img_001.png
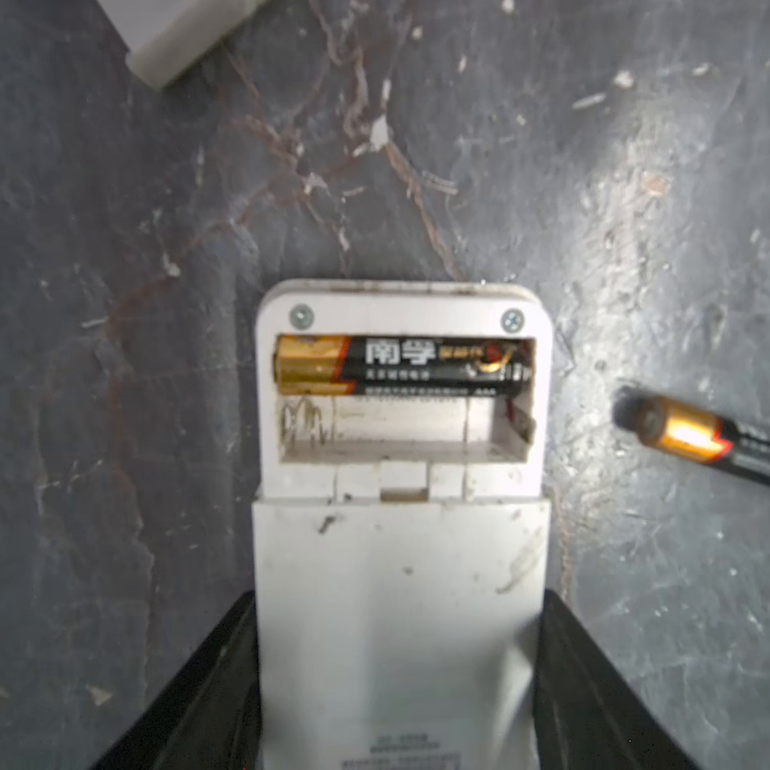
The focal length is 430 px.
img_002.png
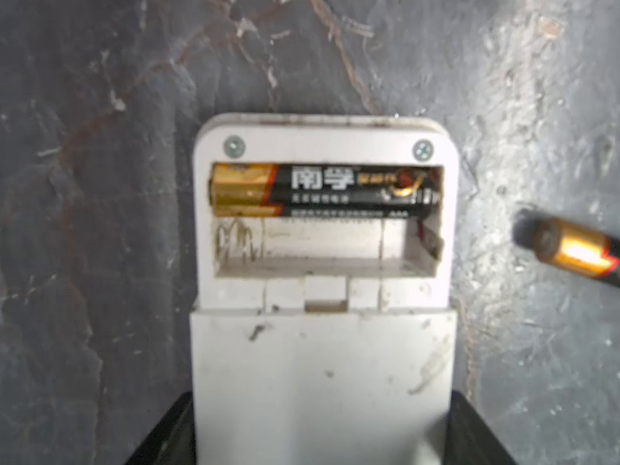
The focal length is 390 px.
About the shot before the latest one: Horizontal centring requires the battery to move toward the left.
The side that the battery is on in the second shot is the right.
